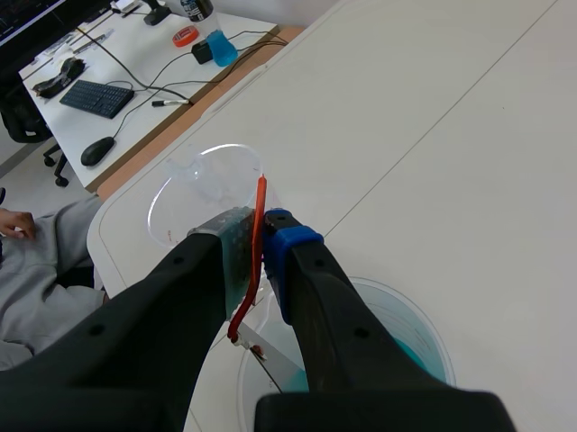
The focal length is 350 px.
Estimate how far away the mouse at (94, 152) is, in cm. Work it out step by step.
True size: about 10.6 cm
Edge pixels: (83, 164), (111, 136)
Apparent size = sqrt((111 - 83)^2 + (164 - 136)^2) = 40 px
Depth = focal length * true size / apparent size = 350 * 10.6 / 40 = 92.8 cm
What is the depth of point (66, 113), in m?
1.222
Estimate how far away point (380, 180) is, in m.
0.306
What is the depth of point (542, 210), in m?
0.245
